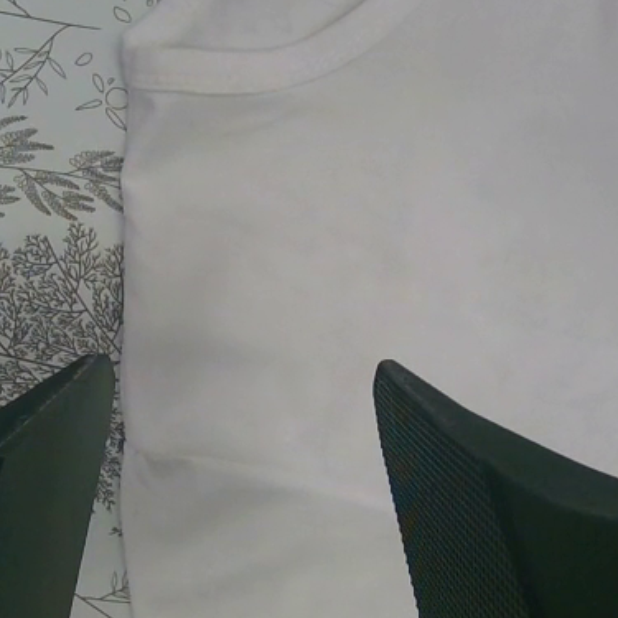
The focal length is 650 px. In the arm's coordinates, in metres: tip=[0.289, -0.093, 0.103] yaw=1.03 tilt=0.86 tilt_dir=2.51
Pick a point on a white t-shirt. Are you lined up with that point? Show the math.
White t-shirt: pixel (460, 137)
Where the gripper would land if lowered straight down: (214, 340)
Gap right in the image: about 0.090 m
Gap up in the image: about 0.076 m
Image right, in the arm's axes = (cos(yaw), sin(yaw)) = (cos(1.03), sin(1.03)) = (0.515, 0.857)
Image up, in the arm's axes = (-sin(yaw), cos(yaw)) = (-0.857, 0.515)
Move = gap right * image right + gap up * image up = 0.090 * (0.515, 0.857) + 0.076 * (-0.857, 0.515) = (-0.019, 0.116) m
Goal = tip + move = (0.289, -0.093) + (-0.019, 0.116) = (0.270, 0.023) m
Distance to move = sqrt((-0.019)^2 + 0.116^2) = 0.118 m
Lined up (within 0.02 m)? 0.118 >= 0.02, so no
